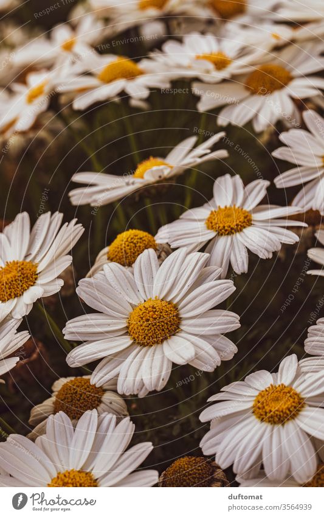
<question>The pollen-covered disc floret seen at (x=153, y=322): more than 39 centimeters from the lens or not? (Y/N)</question>
<answer>N.</answer>
<question>The yellow center of daisy seen at (x=189, y=472): more than 50 centimeters from the lens or not? (Y/N)</question>
<answer>N.</answer>
<question>The spot at (x=303, y=391): more than 10 centimeters from the lens or not? (Y/N)</question>
<answer>Y.</answer>
<question>The white daisy in foreground seen at (x=152, y=321): more than 10 centimeters from the lens or not? (Y/N)</question>
<answer>Y.</answer>
<question>The spot at (x=44, y=305): more than 50 centimeters from the lens or not? (Y/N)</question>
<answer>N.</answer>
